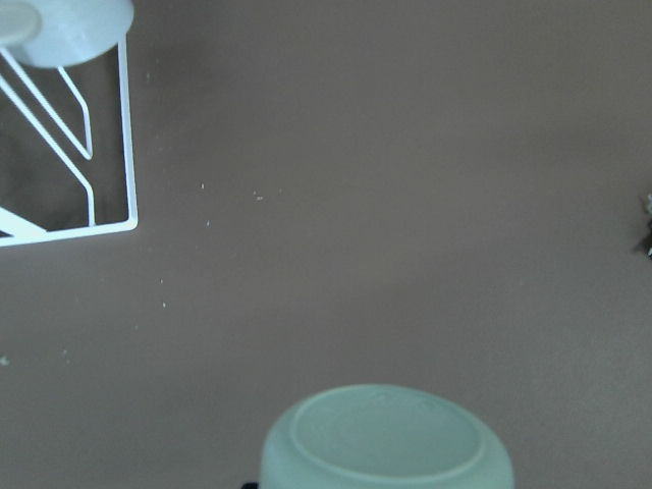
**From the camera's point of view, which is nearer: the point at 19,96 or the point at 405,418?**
the point at 405,418

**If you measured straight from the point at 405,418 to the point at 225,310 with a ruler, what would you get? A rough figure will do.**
approx. 0.23 metres

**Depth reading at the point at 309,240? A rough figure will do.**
approx. 0.35 metres

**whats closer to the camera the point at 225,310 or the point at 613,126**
the point at 225,310

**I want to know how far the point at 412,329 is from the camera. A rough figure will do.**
approx. 0.34 metres

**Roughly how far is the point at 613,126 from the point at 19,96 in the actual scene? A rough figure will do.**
approx. 0.47 metres

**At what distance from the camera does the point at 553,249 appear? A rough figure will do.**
approx. 0.36 metres

